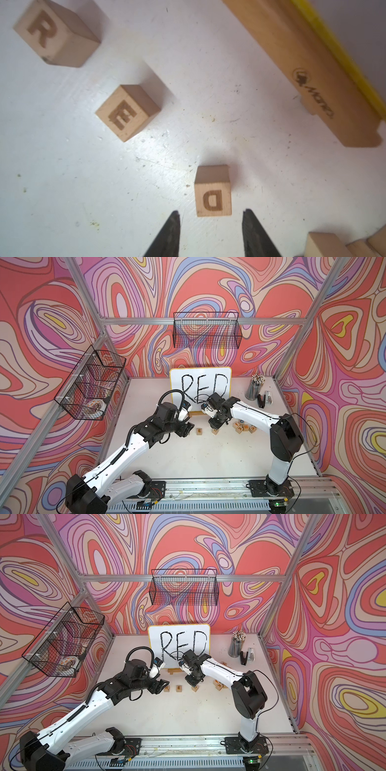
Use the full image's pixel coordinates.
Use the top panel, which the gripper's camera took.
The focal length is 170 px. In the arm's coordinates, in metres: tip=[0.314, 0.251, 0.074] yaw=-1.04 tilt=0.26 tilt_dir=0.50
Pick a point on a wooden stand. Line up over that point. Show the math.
Wooden stand: pixel (318, 79)
Going straight down, the gripper lands at: (214, 181)
Gap right in the image ≈ 0.060 m
Gap up in the image ≈ 0.074 m
Image right, in the arm's axes = (cos(yaw), sin(yaw)) = (cos(-1.04), sin(-1.04)) = (0.506, -0.862)
Image up, in the arm's axes = (-sin(yaw), cos(yaw)) = (0.862, 0.506)
Move = gap right × image right + gap up × image up = 0.060 × (0.506, -0.862) + 0.074 × (0.862, 0.506) = (0.094, -0.014) m
Goal = tip + move = (0.314, 0.251) + (0.094, -0.014) = (0.408, 0.237) m
Length of the move = √(0.094² + (-0.014)²) = 0.095 m
Already lined up (within 0.02 m)? 0.095 ≥ 0.02, so no
